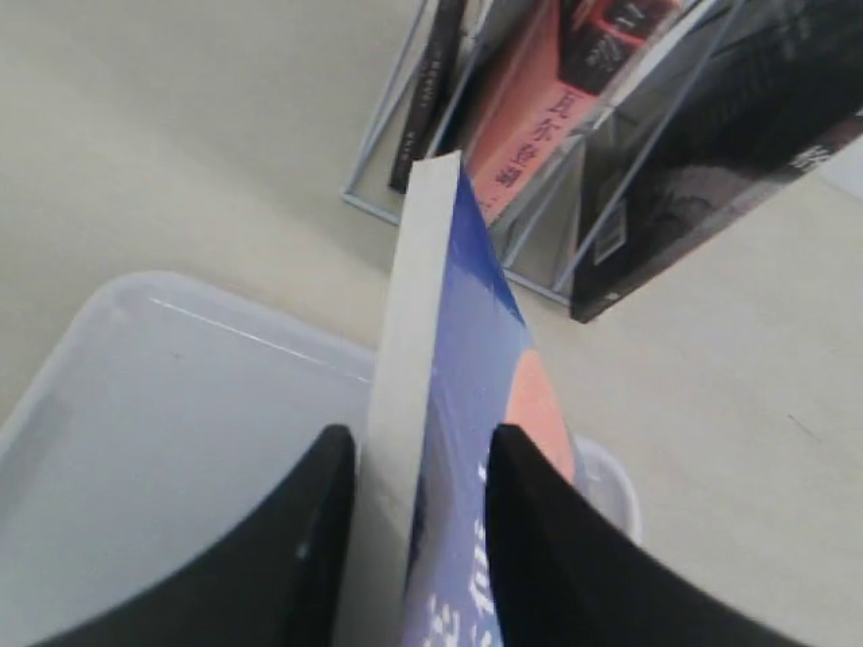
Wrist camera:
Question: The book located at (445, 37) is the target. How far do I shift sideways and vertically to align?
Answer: right: 0.4 in, then up: 3.0 in

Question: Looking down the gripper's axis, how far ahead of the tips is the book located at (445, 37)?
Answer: 8.4 in

